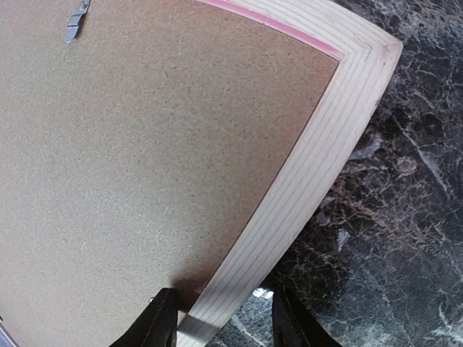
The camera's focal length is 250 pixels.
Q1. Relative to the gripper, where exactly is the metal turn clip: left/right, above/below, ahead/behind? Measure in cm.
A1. Looks like 7.3 cm to the left, 11.3 cm up and 4.9 cm forward.

